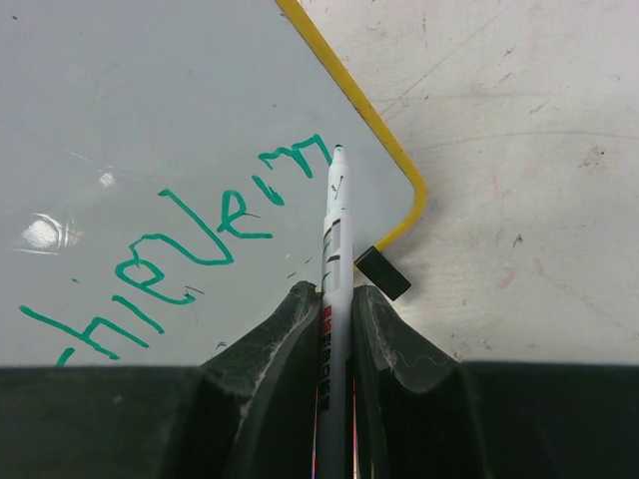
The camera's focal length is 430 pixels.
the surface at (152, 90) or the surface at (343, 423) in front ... The surface at (343, 423)
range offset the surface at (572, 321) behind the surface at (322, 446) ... 10 centimetres
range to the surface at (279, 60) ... 13 centimetres
